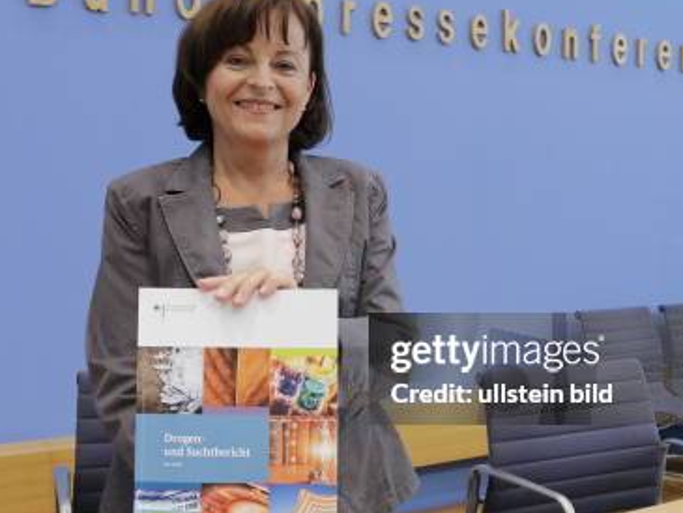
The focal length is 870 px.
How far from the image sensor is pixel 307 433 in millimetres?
1195

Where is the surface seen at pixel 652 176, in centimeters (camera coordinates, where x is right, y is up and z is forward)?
(171, 44, 499)

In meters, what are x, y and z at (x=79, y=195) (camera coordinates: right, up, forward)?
(-0.98, 0.23, 3.17)

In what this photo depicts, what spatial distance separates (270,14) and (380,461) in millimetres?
743

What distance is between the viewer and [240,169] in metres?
1.44

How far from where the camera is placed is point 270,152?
4.67 ft

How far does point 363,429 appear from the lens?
1371mm

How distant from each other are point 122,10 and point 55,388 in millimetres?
1443

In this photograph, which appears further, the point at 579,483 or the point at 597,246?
the point at 597,246

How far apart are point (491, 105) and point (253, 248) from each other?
3.09 metres

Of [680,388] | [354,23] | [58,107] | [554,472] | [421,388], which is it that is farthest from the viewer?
[680,388]

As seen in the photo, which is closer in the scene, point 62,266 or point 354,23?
point 62,266

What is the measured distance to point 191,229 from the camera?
1.35 m

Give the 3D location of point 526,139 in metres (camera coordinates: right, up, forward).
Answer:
(0.92, 0.58, 4.41)

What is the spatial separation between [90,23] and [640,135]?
3123 millimetres

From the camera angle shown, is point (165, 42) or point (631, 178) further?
point (631, 178)

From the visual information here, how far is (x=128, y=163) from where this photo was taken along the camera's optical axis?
10.8 feet

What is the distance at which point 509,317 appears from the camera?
139cm

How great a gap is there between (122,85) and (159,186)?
2006 mm

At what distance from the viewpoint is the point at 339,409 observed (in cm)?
124

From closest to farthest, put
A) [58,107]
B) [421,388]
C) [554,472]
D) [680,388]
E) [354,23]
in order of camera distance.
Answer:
[421,388], [554,472], [58,107], [354,23], [680,388]

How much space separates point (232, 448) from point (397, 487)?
410 mm

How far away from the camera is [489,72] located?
14.0ft
